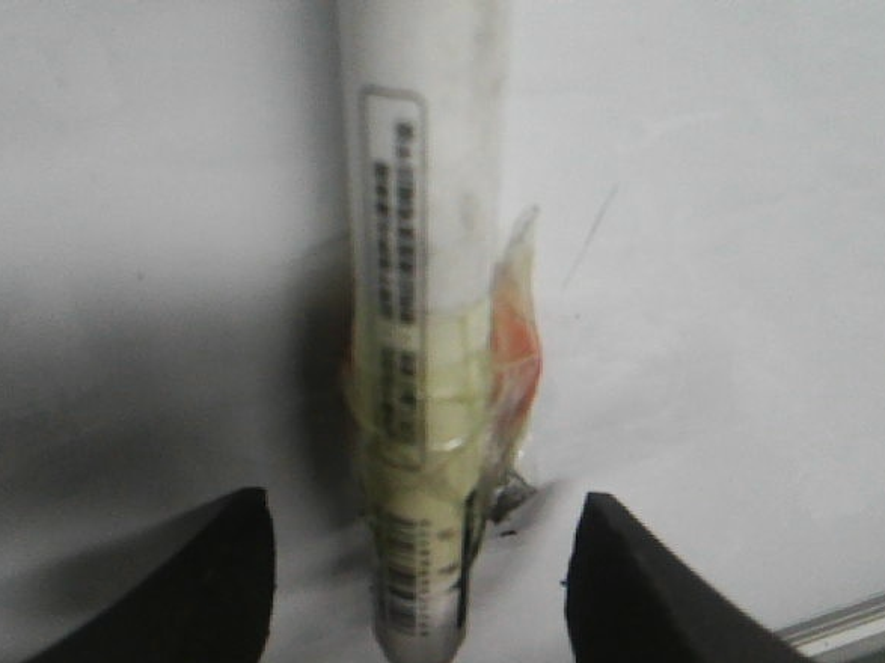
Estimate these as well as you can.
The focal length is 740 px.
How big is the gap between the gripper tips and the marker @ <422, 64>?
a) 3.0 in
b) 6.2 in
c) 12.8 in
a
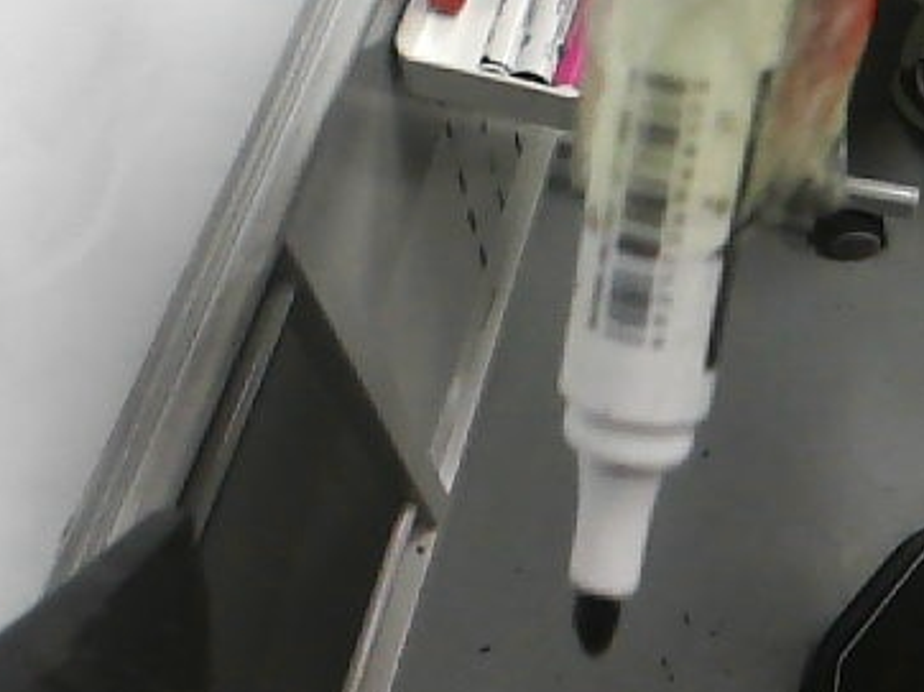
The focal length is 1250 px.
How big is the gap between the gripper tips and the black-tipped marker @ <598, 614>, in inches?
0.5 in.
